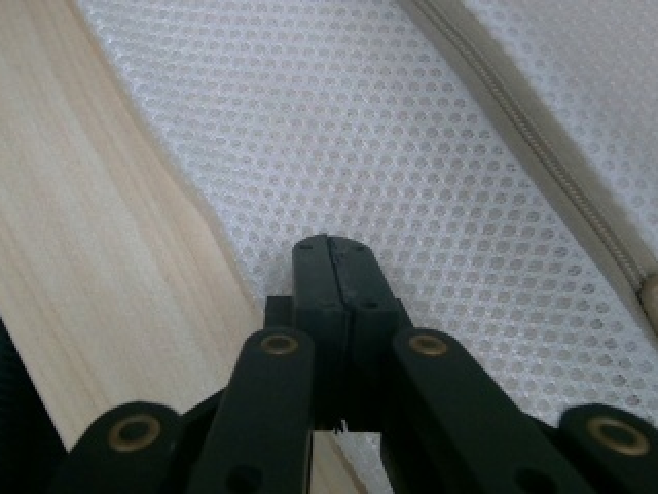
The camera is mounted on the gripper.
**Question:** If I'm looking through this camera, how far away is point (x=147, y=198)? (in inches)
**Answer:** It's roughly 4.6 inches from the lens.

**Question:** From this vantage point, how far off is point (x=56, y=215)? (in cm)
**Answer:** That's 11.7 centimeters.

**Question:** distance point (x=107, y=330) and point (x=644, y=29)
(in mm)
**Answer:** My estimate is 161 millimeters.

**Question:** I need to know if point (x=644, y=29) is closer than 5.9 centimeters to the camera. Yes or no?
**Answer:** no

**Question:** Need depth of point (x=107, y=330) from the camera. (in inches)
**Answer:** Point (x=107, y=330) sits about 4.5 inches away.

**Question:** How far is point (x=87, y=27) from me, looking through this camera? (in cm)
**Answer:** The camera is 12.4 centimeters from point (x=87, y=27).

